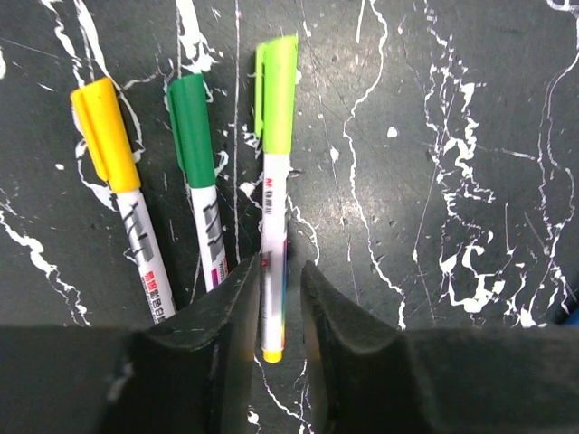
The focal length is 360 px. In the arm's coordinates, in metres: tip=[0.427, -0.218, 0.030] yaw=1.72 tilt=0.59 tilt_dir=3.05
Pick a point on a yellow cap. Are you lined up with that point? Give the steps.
Yellow cap: at (95, 104)
Where the gripper would land: (277, 259)
Error right in the image ≈ -0.065 m
Error up in the image ≈ 0.063 m
Image right, in the arm's axes = (cos(yaw), sin(yaw)) = (cos(1.72), sin(1.72)) = (-0.149, 0.989)
Image up, in the arm's axes = (-sin(yaw), cos(yaw)) = (-0.989, -0.149)
Move = error right * image right + error up * image up = -0.065 * (-0.149, 0.989) + 0.063 * (-0.989, -0.149) = (-0.053, -0.074) m
New position = tip + move = (0.427, -0.218) + (-0.053, -0.074) = (0.374, -0.292) m
Distance to move = sqrt((-0.053)^2 + (-0.074)^2) = 0.091 m
Lined up (within 0.02 m)? 0.091 >= 0.02, so no
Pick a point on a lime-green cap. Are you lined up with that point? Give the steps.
Lime-green cap: at (276, 56)
Where the gripper would land: (277, 259)
Error right in the image ≈ -0.001 m
Error up in the image ≈ 0.080 m
Image right, in the arm's axes = (cos(yaw), sin(yaw)) = (cos(1.72), sin(1.72)) = (-0.149, 0.989)
Image up, in the arm's axes = (-sin(yaw), cos(yaw)) = (-0.989, -0.149)
Move = error right * image right + error up * image up = -0.001 * (-0.149, 0.989) + 0.080 * (-0.989, -0.149) = (-0.079, -0.013) m
New position = tip + move = (0.427, -0.218) + (-0.079, -0.013) = (0.348, -0.231) m
Distance to move = sqrt((-0.079)^2 + (-0.013)^2) = 0.080 m
Lined up (within 0.02 m)? 0.080 >= 0.02, so no
